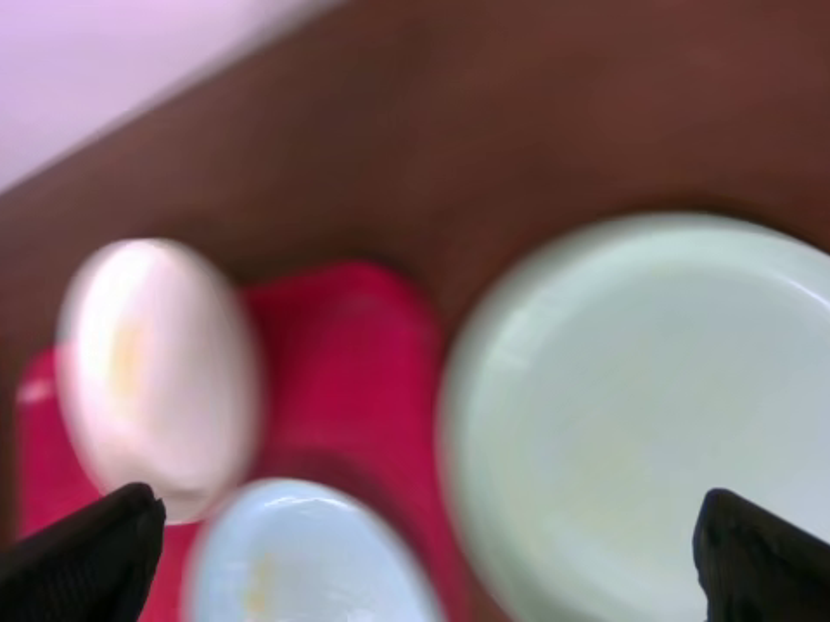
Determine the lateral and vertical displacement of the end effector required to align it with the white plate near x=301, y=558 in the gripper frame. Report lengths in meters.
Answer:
left by 0.073 m; down by 0.196 m
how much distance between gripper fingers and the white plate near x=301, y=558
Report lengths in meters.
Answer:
about 0.265 m
